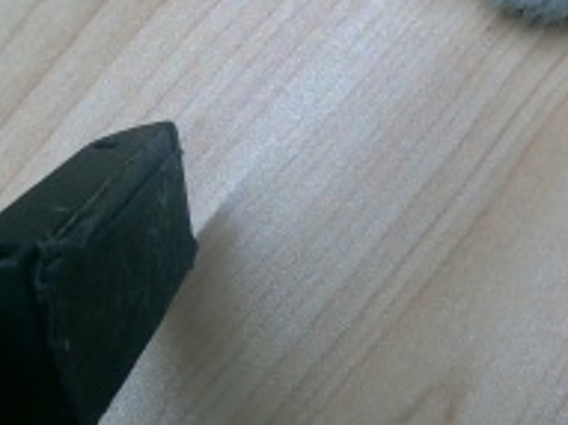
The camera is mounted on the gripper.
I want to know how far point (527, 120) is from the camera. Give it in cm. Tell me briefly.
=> Point (527, 120) is at a depth of 10.3 cm.
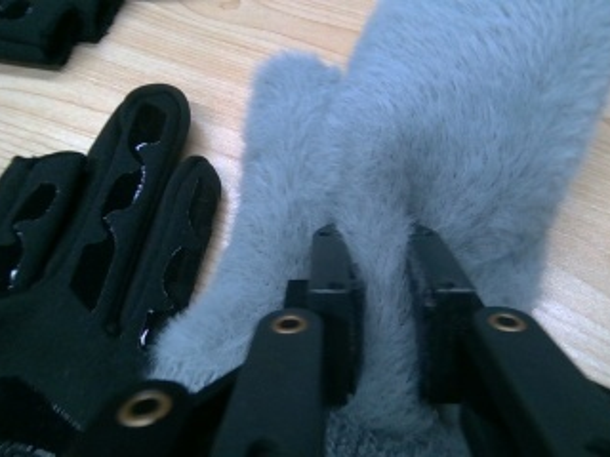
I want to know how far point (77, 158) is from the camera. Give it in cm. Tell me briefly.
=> Point (77, 158) is at a depth of 12.9 cm.
